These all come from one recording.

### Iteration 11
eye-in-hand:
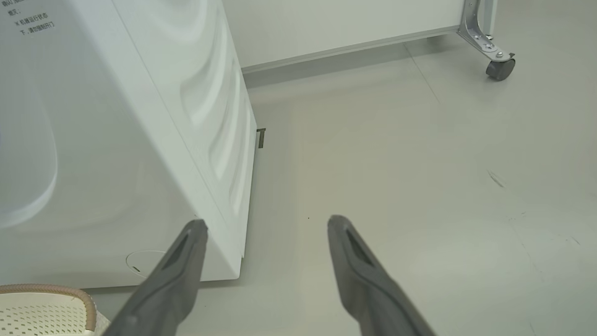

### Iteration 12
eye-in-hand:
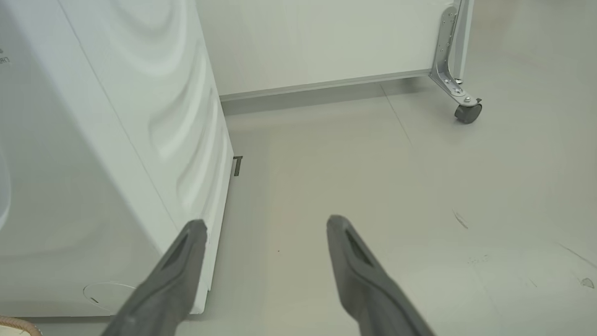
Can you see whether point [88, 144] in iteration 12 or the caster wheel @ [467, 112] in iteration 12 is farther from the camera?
caster wheel @ [467, 112] in iteration 12
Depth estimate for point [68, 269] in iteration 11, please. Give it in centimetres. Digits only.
45
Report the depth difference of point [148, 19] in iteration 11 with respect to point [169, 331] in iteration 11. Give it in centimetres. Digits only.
22
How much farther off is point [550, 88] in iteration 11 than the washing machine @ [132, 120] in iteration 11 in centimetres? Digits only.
50
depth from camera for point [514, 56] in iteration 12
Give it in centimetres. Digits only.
111
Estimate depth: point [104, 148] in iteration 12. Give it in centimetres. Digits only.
25
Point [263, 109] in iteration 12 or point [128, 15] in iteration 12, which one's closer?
point [128, 15] in iteration 12
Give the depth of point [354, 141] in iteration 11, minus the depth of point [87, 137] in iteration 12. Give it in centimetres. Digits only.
49
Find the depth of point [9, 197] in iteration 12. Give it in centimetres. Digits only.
27
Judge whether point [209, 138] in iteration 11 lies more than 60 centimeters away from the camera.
no
